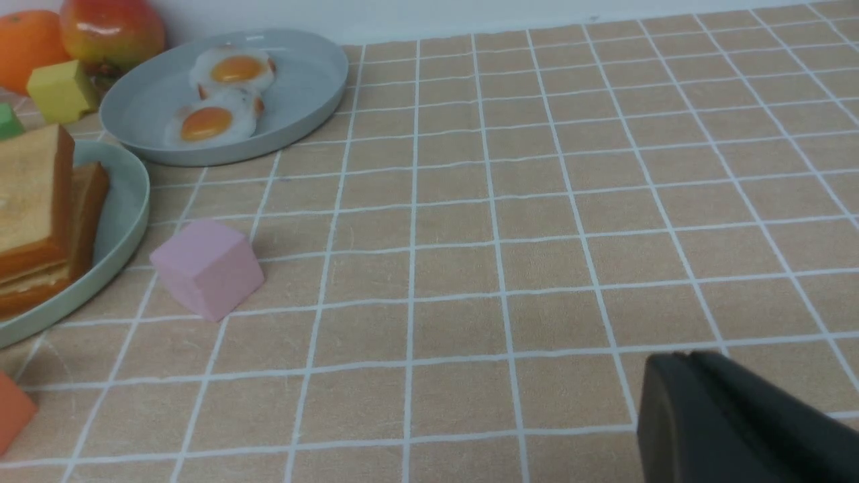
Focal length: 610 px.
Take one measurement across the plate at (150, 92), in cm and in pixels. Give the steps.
Physical span ≈ 18.1 cm
Edges: (103, 126), (347, 72)
Span in the image = √((347 − 103)² + (126 − 72)²) = 250 px
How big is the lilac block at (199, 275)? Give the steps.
Physical span ≈ 5.1 cm
Edges: (172, 296), (247, 240)
Span in the image = √((247 − 172)² + (296 − 240)²) = 94 px
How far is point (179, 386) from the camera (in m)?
0.29
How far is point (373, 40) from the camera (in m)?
0.55
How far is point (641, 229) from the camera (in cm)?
33.7
